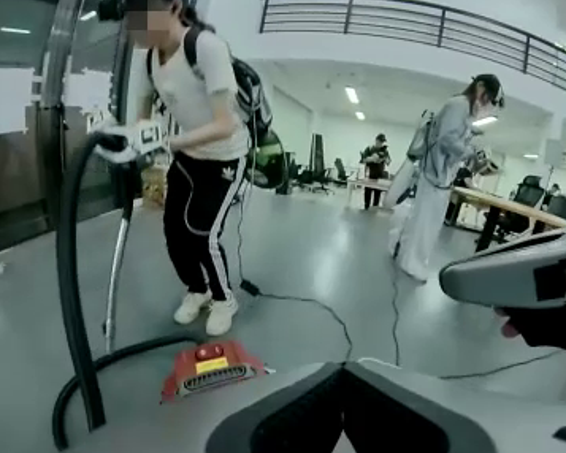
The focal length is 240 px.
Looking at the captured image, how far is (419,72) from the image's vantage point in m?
2.99

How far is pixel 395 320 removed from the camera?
1.22 meters

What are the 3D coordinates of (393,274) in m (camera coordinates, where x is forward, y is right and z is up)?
(1.778, 0.897, -0.394)

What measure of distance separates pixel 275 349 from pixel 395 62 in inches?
162.66

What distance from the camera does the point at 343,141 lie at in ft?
20.39

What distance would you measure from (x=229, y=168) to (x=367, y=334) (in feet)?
3.43

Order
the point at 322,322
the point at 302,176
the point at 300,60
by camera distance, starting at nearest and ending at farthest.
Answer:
the point at 322,322 → the point at 300,60 → the point at 302,176

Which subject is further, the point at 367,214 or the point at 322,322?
the point at 367,214

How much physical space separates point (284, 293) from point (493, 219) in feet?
5.02

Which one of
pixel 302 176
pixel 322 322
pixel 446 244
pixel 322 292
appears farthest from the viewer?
pixel 302 176

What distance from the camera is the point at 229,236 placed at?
7.646ft

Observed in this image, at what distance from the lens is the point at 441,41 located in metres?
2.76

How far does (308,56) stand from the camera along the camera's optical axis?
3.54 metres

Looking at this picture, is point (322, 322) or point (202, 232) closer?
point (202, 232)

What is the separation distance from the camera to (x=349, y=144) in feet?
20.24

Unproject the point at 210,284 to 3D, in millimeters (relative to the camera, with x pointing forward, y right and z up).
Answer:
(1093, -339, -259)

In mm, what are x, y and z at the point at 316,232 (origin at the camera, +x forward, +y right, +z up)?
(2692, 372, -61)

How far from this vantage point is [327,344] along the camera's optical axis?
1071 mm

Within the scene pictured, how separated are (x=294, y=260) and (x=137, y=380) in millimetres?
1360

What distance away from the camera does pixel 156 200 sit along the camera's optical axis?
2936 millimetres

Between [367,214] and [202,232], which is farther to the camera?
[367,214]

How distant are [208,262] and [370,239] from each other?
6.549ft

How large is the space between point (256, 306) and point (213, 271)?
16.01 inches
